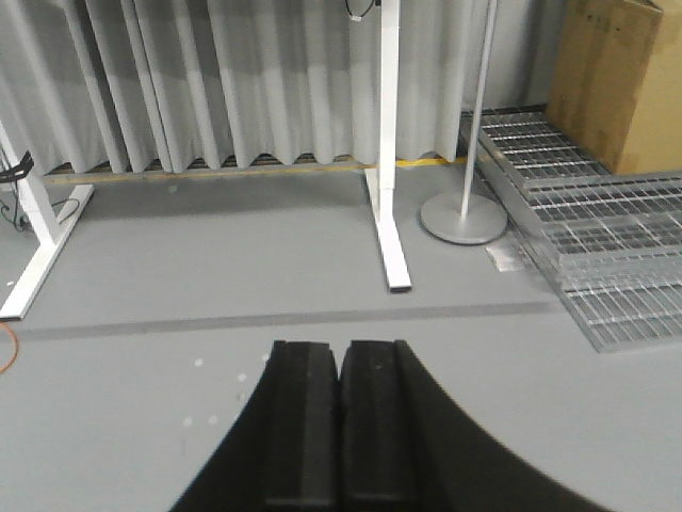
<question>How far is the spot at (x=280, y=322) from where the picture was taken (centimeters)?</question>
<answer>139.3 centimeters</answer>
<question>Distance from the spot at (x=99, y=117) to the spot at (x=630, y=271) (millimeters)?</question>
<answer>1757 millimeters</answer>
